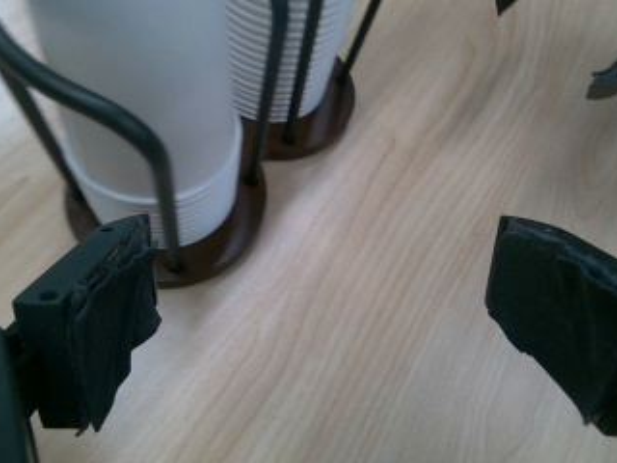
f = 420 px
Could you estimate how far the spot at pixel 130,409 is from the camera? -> About 181 mm.
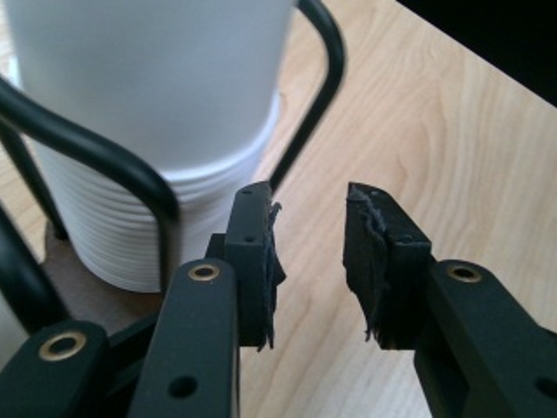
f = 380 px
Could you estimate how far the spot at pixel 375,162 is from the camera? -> About 272 mm.
